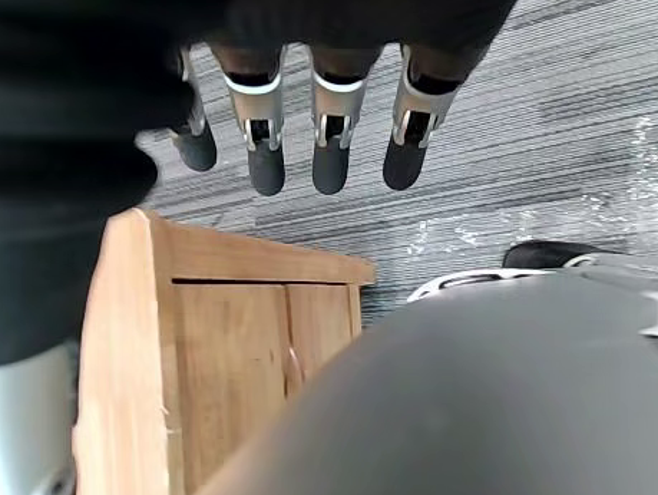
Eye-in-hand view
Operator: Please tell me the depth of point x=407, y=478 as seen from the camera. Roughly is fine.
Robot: 12 cm
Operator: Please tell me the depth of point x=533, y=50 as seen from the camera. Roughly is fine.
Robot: 67 cm
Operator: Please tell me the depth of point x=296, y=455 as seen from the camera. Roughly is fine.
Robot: 12 cm
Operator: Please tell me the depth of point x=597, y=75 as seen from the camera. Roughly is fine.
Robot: 64 cm
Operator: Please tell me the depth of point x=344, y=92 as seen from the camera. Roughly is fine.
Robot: 13 cm
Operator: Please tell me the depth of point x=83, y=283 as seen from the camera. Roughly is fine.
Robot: 6 cm
